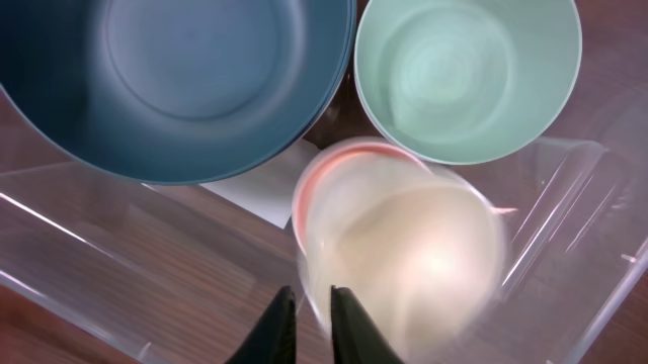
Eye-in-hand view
1. Say whether the mint green bowl @ <468, 75> is located less than 40 cm from the camera that shot this.
[A] Yes
[B] No
A
2. How far is pixel <275, 37> from where the picture was taken?
[A] 23 cm
[B] 34 cm
A
3. Estimate the camera's range to pixel <191, 87>.
[A] 11 cm
[B] 23 cm
[C] 102 cm
[D] 49 cm
B
4. Along the viewing direction, how far away is pixel <512, 291>?
[A] 12 cm
[B] 6 cm
[C] 26 cm
C
5. For this image, determine the depth of pixel <273, 330>.
[A] 7 cm
[B] 3 cm
[C] 14 cm
A
6. Say the depth of pixel <293, 275>.
[A] 13 cm
[B] 27 cm
[C] 19 cm
B
7. Quick one: depth of pixel <155, 225>?
[A] 86 cm
[B] 49 cm
[C] 152 cm
[D] 27 cm
D
8. What distance separates pixel <362, 327> from the camera?
[A] 3 cm
[B] 5 cm
[C] 7 cm
[D] 10 cm
C
